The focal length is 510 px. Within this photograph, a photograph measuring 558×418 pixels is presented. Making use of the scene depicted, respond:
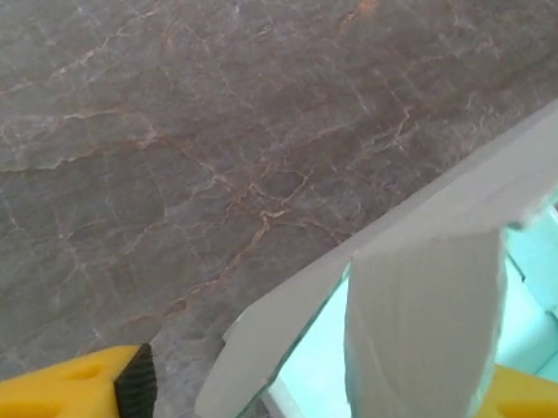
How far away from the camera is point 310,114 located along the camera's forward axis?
26.7cm

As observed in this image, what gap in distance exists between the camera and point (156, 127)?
0.796ft

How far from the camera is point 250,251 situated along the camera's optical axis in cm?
23.6

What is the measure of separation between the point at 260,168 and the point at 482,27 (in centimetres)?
18.5

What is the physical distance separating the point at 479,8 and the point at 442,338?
1.041 feet

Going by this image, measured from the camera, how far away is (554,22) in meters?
0.342

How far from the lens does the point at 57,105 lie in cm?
23.3

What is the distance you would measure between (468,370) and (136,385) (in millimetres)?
52

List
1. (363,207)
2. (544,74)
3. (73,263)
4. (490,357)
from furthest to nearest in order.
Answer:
(544,74) → (363,207) → (73,263) → (490,357)

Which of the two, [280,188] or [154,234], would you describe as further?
[280,188]

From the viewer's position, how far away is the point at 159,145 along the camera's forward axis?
24.0cm

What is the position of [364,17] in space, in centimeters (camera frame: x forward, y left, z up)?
(29.9, -5.1, 11.5)

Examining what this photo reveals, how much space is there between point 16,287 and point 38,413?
151mm

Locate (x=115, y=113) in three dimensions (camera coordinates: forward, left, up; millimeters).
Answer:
(239, 78, 46)

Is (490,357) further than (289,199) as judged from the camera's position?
No

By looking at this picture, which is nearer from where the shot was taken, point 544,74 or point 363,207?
point 363,207

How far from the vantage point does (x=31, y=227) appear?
214 millimetres

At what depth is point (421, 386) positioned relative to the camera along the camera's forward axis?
0.073m

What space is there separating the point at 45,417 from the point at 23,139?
0.183m

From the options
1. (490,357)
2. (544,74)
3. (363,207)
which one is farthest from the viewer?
(544,74)

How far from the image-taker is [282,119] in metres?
0.262

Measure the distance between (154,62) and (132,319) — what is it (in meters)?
0.126

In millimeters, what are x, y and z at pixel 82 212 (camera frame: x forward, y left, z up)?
(221, 86, -2)
